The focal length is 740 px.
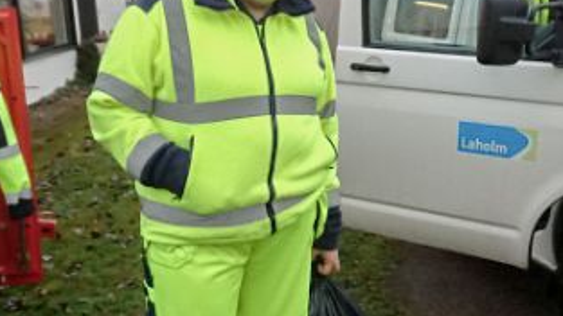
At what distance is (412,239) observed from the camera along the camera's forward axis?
3.94 meters

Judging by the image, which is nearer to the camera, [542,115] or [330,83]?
[330,83]

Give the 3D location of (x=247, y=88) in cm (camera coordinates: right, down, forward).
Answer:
(-10, -19, 208)

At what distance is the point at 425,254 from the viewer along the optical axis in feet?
15.9

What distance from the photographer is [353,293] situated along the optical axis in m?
4.26

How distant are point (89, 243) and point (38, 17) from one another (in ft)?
26.5

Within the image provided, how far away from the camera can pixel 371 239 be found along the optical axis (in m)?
5.16

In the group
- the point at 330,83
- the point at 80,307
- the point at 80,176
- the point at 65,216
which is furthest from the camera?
the point at 80,176

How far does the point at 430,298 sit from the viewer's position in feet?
13.7

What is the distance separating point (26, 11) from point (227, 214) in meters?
10.5

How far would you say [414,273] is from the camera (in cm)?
453

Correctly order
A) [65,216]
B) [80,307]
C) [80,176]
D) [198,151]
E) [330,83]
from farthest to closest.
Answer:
1. [80,176]
2. [65,216]
3. [80,307]
4. [330,83]
5. [198,151]

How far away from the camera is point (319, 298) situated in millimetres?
2598

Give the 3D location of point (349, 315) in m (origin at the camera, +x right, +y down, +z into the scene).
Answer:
(0.24, 0.56, 2.63)

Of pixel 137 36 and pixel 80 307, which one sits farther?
pixel 80 307

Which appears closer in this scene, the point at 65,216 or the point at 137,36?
the point at 137,36

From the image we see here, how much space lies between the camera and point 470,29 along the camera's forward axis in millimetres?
3673

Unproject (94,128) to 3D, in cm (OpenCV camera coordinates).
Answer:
(-54, -9, 214)

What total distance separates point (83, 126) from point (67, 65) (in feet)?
11.8

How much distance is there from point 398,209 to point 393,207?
0.03m

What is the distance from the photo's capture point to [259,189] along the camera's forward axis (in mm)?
2103

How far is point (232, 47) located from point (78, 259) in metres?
3.25

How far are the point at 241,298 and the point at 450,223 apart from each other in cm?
175
